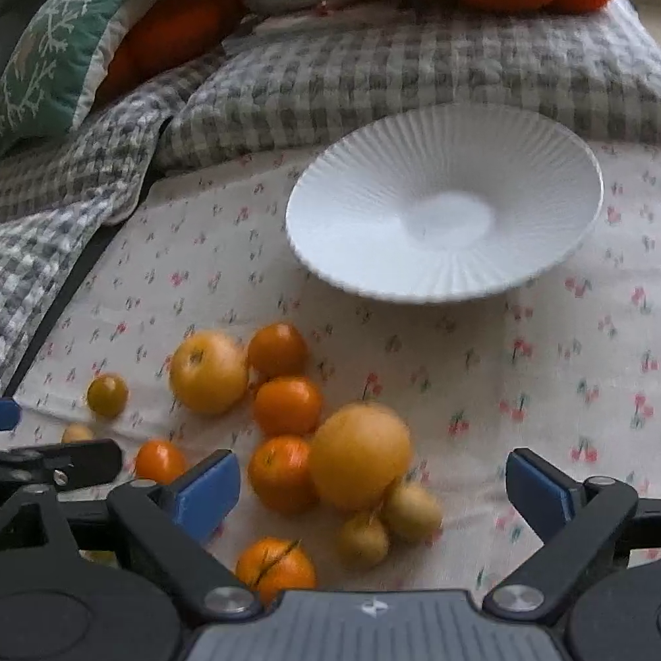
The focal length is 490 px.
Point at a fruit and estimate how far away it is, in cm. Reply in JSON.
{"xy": [363, 449], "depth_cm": 21.0}
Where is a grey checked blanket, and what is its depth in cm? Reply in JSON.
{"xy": [304, 80], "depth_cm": 42.5}
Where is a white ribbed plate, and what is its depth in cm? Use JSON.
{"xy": [451, 202], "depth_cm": 34.7}
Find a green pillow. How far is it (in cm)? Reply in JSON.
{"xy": [52, 77], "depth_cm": 44.6}
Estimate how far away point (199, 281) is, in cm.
37.2
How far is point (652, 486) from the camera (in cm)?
20.8
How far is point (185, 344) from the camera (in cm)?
28.5
